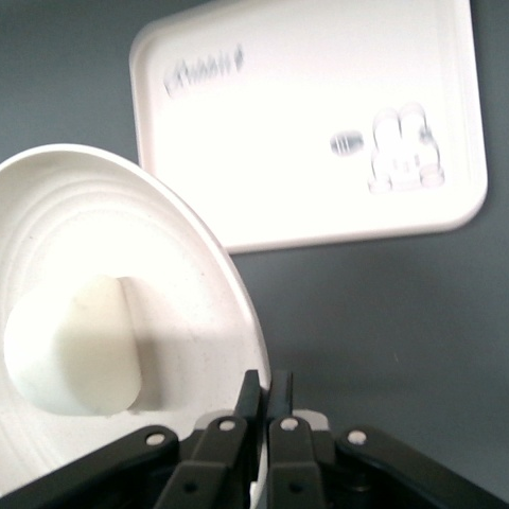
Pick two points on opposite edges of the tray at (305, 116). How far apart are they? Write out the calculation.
Actual size ≈ 31.0 cm
Edges: (137, 136), (479, 101)
Apparent size = √((479 - 137)² + (136 - 101)²) = 344 px
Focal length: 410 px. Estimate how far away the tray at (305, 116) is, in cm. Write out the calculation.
Distance = focal length · actual size / apparent size = 410 · 31.0 / 344 = 36.9 cm
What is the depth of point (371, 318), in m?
0.345
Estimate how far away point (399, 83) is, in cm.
32.8
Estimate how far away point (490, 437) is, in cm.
31.9
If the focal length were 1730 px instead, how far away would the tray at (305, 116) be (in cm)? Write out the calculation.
Distance = focal length · actual size / apparent size = 1730 · 31.0 / 344 = 155.9 cm
